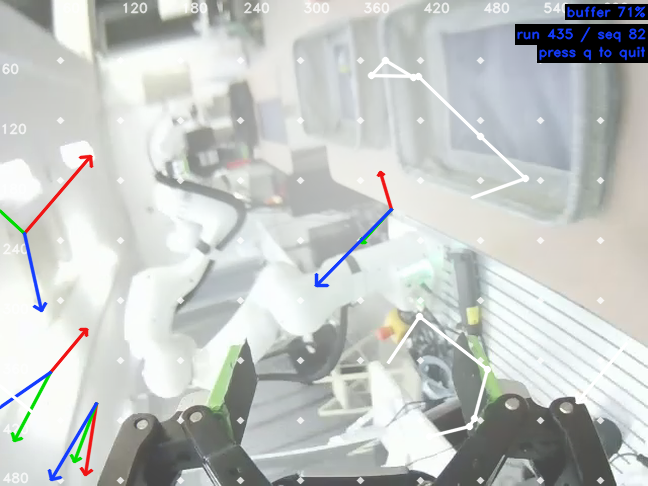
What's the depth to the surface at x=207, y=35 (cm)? 404.6cm.
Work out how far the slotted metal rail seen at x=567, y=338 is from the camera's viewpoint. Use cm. About 49.7cm.
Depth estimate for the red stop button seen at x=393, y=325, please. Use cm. That's 101.4cm.
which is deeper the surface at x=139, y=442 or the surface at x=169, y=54 Looks like the surface at x=169, y=54.
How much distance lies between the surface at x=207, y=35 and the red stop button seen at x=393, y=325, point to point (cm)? Straight line: 458.9cm.
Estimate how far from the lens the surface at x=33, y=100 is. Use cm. Its depth is about 228.9cm.
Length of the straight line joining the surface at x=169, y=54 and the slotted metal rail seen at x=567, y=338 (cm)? It comes to 545.2cm.
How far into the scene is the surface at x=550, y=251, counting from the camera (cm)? Maybe 36.0cm.
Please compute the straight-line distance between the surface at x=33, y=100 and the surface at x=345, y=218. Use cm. My estimate is 296.1cm.
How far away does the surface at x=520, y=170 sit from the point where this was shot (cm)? Looks like 36.9cm.
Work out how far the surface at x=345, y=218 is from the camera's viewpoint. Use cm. Approximately 287.1cm.
